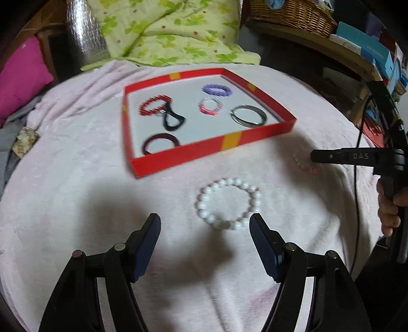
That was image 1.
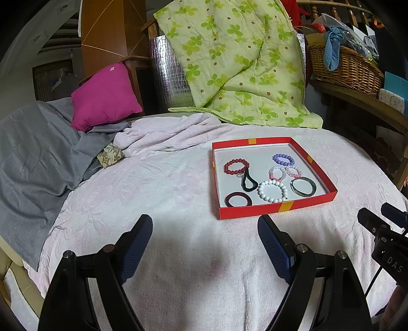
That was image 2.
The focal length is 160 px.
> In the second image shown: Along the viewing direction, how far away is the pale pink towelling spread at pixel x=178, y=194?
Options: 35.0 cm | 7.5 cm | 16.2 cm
35.0 cm
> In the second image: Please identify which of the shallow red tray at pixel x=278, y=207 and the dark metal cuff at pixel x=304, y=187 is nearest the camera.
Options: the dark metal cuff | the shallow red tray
the shallow red tray
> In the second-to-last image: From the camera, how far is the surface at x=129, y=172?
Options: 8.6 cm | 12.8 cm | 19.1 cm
19.1 cm
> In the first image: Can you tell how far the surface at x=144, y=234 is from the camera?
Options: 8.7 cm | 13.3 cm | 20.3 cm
8.7 cm
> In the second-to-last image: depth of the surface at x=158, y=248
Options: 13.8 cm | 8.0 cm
13.8 cm
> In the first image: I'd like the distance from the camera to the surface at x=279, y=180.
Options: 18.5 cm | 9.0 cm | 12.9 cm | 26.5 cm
18.5 cm
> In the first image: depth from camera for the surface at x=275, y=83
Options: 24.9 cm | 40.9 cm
40.9 cm
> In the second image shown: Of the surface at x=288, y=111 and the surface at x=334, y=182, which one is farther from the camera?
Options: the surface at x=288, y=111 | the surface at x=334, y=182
the surface at x=288, y=111
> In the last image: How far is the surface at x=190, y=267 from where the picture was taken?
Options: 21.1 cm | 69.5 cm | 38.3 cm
21.1 cm
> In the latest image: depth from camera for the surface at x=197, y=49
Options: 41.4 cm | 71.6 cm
71.6 cm
